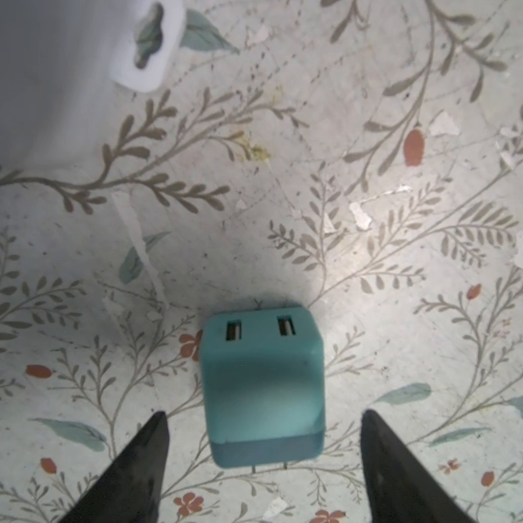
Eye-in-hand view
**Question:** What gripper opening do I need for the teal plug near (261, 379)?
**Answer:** 3.8 cm

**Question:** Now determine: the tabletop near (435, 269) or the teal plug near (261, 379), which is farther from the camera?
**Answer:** the tabletop

